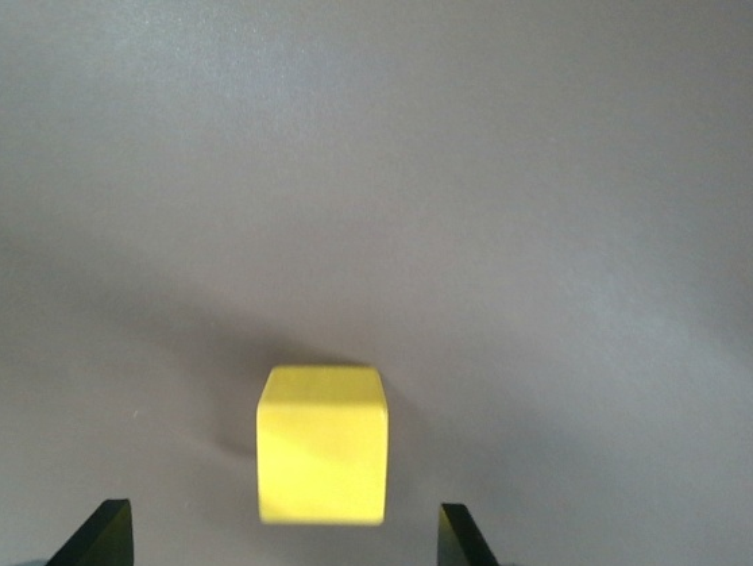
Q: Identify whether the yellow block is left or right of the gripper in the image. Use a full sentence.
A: Relative to the end effector, the yellow block falls on the right.
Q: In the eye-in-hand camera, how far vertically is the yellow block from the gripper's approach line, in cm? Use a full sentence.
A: Looking through the wrist camera, the vertical separation between the gripper's forward line and the yellow block is 2.3 centimeters up.
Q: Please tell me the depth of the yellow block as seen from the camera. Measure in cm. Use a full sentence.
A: By my estimate, the yellow block is 19.4 centimeters from the camera.
